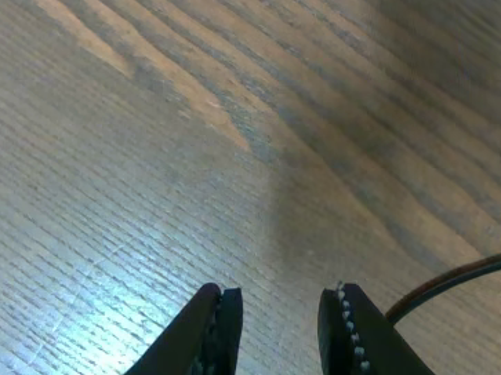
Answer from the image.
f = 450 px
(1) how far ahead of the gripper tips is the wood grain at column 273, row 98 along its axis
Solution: Roughly 4.4 in.
